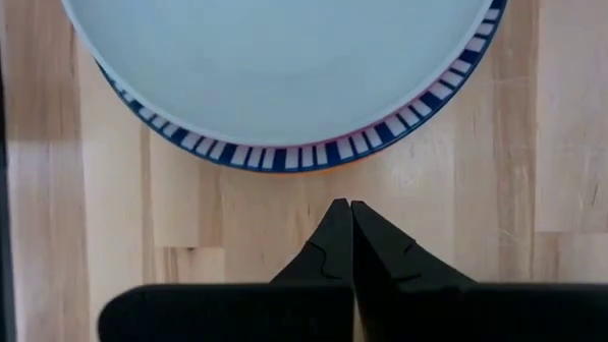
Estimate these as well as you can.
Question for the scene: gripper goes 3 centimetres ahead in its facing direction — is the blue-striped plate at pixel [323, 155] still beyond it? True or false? True
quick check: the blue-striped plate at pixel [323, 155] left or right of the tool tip From what I can see, left.
